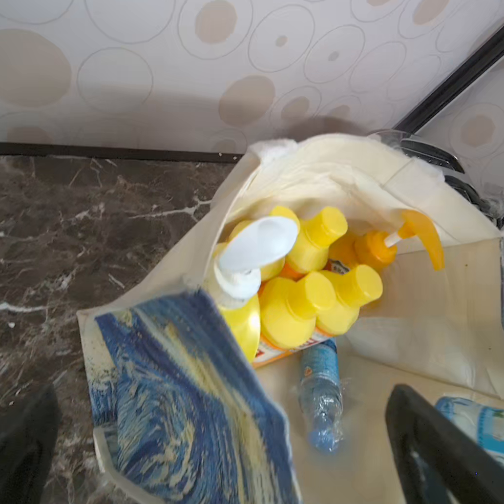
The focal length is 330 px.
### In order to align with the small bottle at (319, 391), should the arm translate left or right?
Right

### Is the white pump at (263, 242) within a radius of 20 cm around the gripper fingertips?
Yes

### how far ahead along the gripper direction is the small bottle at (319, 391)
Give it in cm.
19.3 cm

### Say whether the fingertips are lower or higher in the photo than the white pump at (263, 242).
Lower

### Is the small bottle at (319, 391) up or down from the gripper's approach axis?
Down

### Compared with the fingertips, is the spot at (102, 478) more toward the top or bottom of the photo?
Bottom

